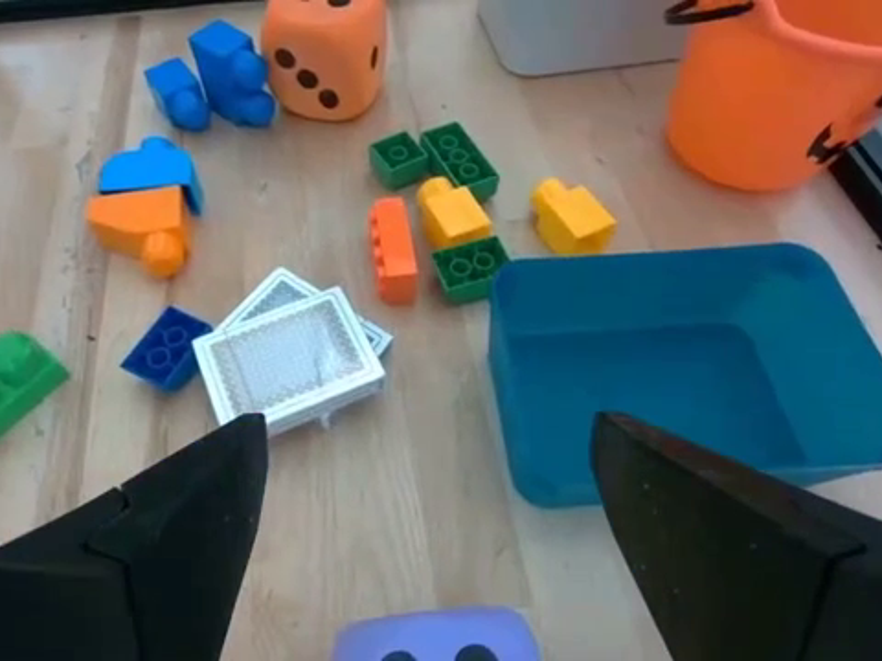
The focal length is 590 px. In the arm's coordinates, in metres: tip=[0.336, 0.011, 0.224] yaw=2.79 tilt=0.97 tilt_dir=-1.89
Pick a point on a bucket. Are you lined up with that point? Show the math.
Bucket: at (802, 67)
Where the gripper would land if it went straight down: (414, 627)
Offset right in the picture ≈ 0.224 m
Offset up in the picture ≈ 0.260 m
Picture right, in the arm's axes = (cos(yaw), sin(yaw)) = (cos(2.79), sin(2.79)) = (-0.939, 0.344)
Picture up, in the arm's axes = (-sin(yaw), cos(yaw)) = (-0.344, -0.939)
Move = offset right × picture right + offset up × picture up = 0.224 × (-0.939, 0.344) + 0.260 × (-0.344, -0.939) = (-0.300, -0.167) m
Goal = tip + move = (0.336, 0.011) + (-0.300, -0.167) = (0.036, -0.156) m
Length of the move = √((-0.300)² + (-0.167)²) = 0.343 m
Lined up (within 0.02 m)? 0.343 ≥ 0.02, so no
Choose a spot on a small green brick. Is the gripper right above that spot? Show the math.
Small green brick: at (467, 263)
Where the gripper would land if it went straight down: (414, 627)
Offset right in the picture ≈ 0.041 m
Offset up in the picture ≈ 0.204 m
Picture right, in the arm's axes = (cos(yaw), sin(yaw)) = (cos(2.79), sin(2.79)) = (-0.939, 0.344)
Picture up, in the arm's axes = (-sin(yaw), cos(yaw)) = (-0.344, -0.939)
Move = offset right × picture right + offset up × picture up = 0.041 × (-0.939, 0.344) + 0.204 × (-0.344, -0.939) = (-0.109, -0.177) m
Goal = tip + move = (0.336, 0.011) + (-0.109, -0.177) = (0.227, -0.166) m
Length of the move = √((-0.109)² + (-0.177)²) = 0.208 m
Lined up (within 0.02 m)? 0.208 ≥ 0.02, so no
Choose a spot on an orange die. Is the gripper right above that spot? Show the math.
Orange die: at (324, 35)
Where the gripper would land if it went straight down: (414, 627)
Offset right in the picture ≈ -0.049 m
Offset up in the picture ≈ 0.366 m
Picture right, in the arm's axes = (cos(yaw), sin(yaw)) = (cos(2.79), sin(2.79)) = (-0.939, 0.344)
Picture up, in the arm's axes = (-sin(yaw), cos(yaw)) = (-0.344, -0.939)
Move = offset right × picture right + offset up × picture up = -0.049 × (-0.939, 0.344) + 0.366 × (-0.344, -0.939) = (-0.080, -0.361) m
Goal = tip + move = (0.336, 0.011) + (-0.080, -0.361) = (0.256, -0.350) m
Length of the move = √((-0.080)² + (-0.361)²) = 0.370 m
Lined up (within 0.02 m)? 0.370 ≥ 0.02, so no
